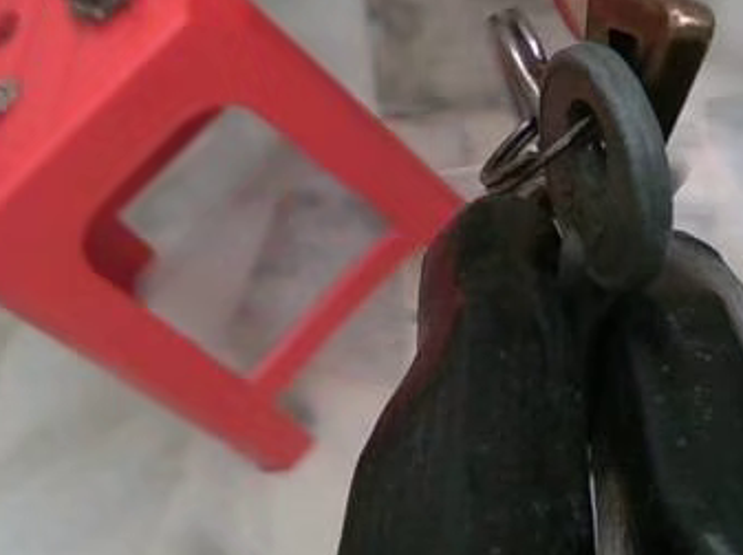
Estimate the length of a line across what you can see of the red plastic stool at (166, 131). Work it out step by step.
Actual span ≈ 26.7 cm
Endpoints: (25, 318), (258, 11)
Apparent span = √((258 - 25)² + (318 - 11)²) = 385 px
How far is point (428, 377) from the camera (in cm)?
6.8
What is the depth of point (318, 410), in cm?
92.4
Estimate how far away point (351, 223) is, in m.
1.017
